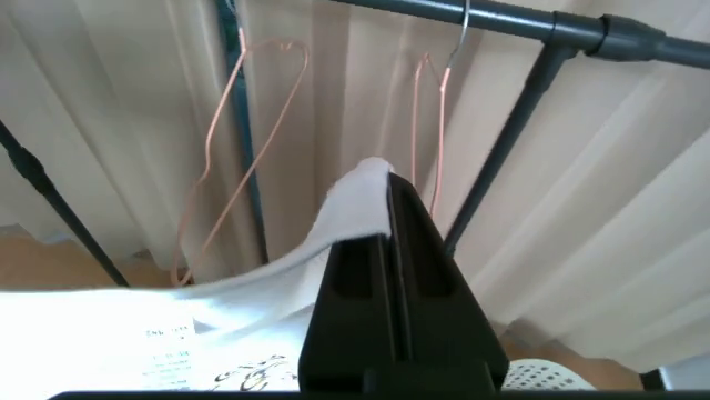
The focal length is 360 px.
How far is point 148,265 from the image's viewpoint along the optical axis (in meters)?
1.385

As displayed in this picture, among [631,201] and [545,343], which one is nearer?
[631,201]

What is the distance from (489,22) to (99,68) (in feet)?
2.377

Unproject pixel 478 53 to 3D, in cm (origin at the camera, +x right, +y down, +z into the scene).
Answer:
(17.8, -21.1, 51.2)

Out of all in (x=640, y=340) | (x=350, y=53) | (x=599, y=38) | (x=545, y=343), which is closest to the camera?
(x=599, y=38)

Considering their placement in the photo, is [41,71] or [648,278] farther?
[648,278]

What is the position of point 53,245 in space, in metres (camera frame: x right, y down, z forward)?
(-1.195, 0.171, 1.412)

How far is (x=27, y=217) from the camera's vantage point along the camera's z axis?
1.264m

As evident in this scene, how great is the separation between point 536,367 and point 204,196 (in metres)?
1.031

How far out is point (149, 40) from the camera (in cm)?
61.7

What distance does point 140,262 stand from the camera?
1.387 metres

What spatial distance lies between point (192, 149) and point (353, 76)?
0.456 m

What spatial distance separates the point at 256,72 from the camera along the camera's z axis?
578mm

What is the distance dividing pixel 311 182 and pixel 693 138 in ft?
2.305

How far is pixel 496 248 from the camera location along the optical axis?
0.870m

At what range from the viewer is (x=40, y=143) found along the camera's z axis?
0.884 metres

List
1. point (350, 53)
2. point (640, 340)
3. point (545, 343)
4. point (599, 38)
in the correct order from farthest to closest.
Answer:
point (545, 343) > point (640, 340) > point (350, 53) > point (599, 38)

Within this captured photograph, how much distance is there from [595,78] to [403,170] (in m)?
0.364

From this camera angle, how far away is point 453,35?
518 millimetres

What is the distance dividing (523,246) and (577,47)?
70.3 cm

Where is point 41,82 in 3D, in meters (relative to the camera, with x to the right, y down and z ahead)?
(-0.670, -0.255, 0.760)

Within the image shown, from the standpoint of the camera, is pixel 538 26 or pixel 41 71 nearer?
pixel 538 26

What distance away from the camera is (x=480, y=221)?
0.855m
